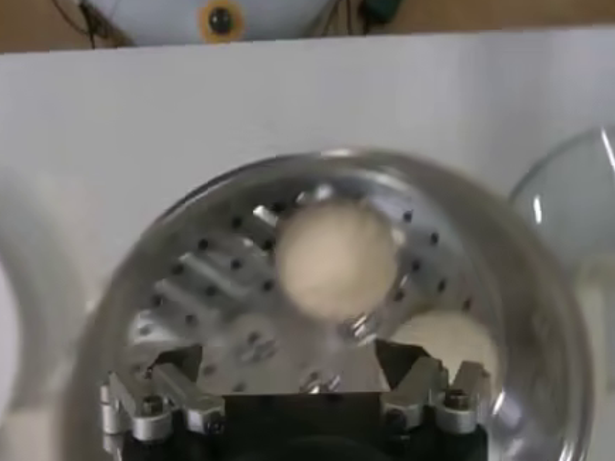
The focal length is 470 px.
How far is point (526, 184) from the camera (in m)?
0.478
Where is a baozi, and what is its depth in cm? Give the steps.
Position in the image: (334, 259)
Edges: (337, 198), (337, 324)
Apparent size = 324 - 198 = 126 px
Physical size ≈ 7.6 cm
Distance = focal length * physical size / apparent size = 470 * 7.6 / 126 = 28.3 cm
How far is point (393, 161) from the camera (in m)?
0.234
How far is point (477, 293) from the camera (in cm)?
32.2
